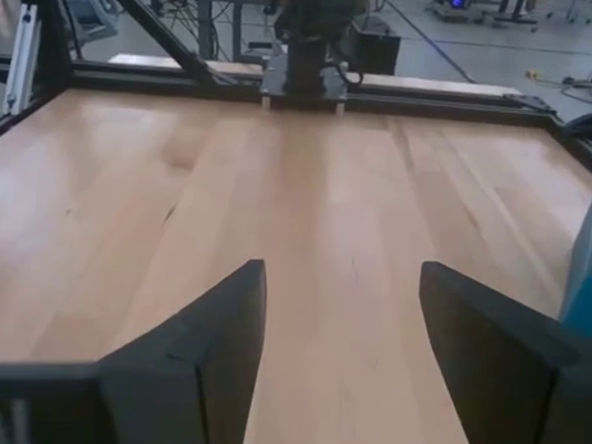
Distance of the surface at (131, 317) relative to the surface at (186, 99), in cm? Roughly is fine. The estimated distance from the surface at (131, 317) to the surface at (186, 99) is 42 centimetres.
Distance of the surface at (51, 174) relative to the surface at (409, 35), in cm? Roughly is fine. The estimated distance from the surface at (51, 174) to the surface at (409, 35) is 473 centimetres.
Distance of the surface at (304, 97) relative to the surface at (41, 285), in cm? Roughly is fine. The estimated distance from the surface at (304, 97) to the surface at (41, 285) is 43 centimetres.
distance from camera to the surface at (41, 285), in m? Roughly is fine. The depth of the surface at (41, 285) is 0.30 metres.
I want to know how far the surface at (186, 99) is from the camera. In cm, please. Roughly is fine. Along the camera's viewing axis, the surface at (186, 99) is 62 centimetres out.
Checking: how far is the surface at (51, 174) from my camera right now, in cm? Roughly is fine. The surface at (51, 174) appears at a camera distance of 42 centimetres.
